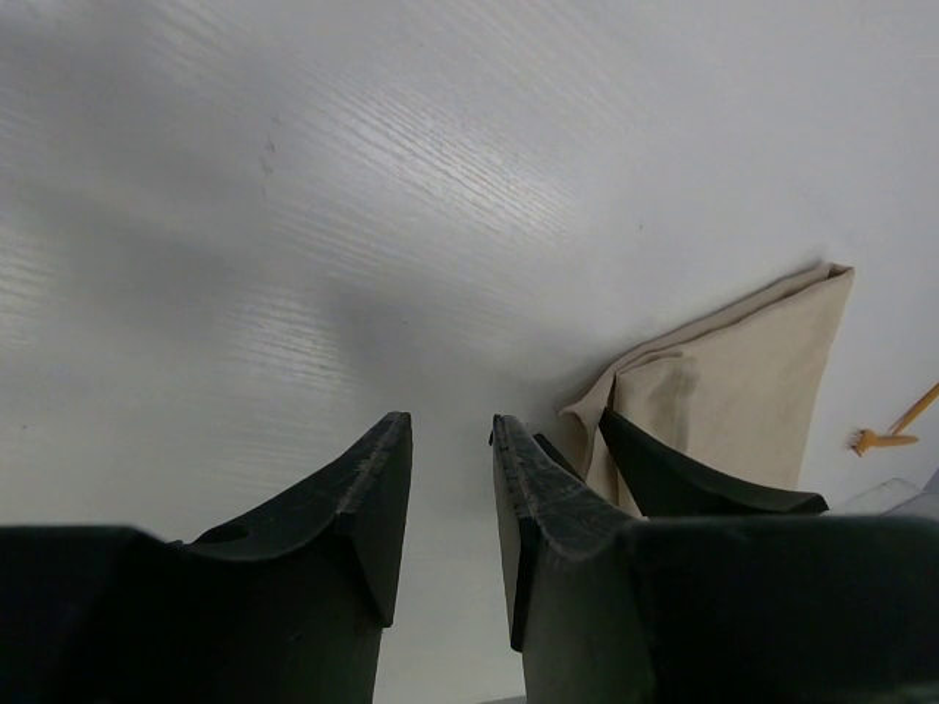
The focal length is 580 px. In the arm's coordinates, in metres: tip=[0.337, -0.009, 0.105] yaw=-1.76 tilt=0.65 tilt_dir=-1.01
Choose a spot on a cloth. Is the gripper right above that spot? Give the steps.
Cloth: at (725, 387)
Going straight down, the gripper lands at: (338, 305)
Offset right in the picture ≈ 0.250 m
Offset up in the picture ≈ -0.106 m
Picture right, in the arm's axes = (cos(yaw), sin(yaw)) = (cos(-1.76), sin(-1.76)) = (-0.188, -0.982)
Picture up, in the arm's axes = (-sin(yaw), cos(yaw)) = (0.982, -0.188)
Move = offset right · picture right + offset up · picture up = 0.250 · (-0.188, -0.982) + (-0.106) · (0.982, -0.188) = (-0.151, -0.226) m
New position = tip + move = (0.337, -0.009) + (-0.151, -0.226) = (0.186, -0.235) m
Length of the move = √((-0.151)² + (-0.226)²) = 0.272 m
Lined up (within 0.02 m)? 0.272 ≥ 0.02, so no
